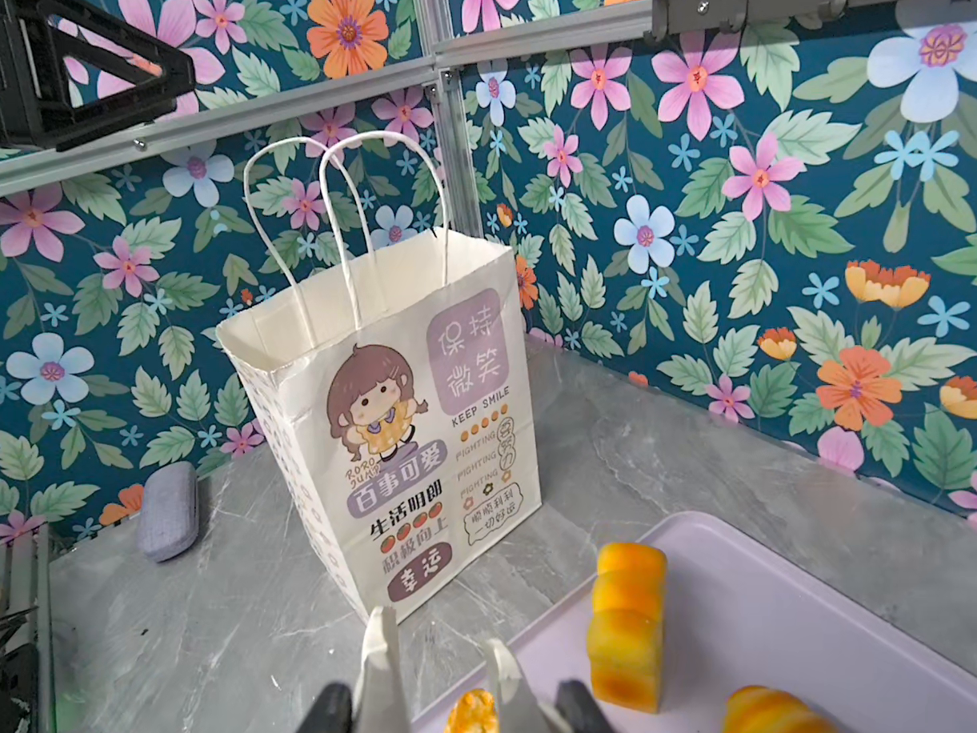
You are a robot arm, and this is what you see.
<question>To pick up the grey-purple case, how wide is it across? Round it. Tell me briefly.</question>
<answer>It measures about 8 centimeters.</answer>
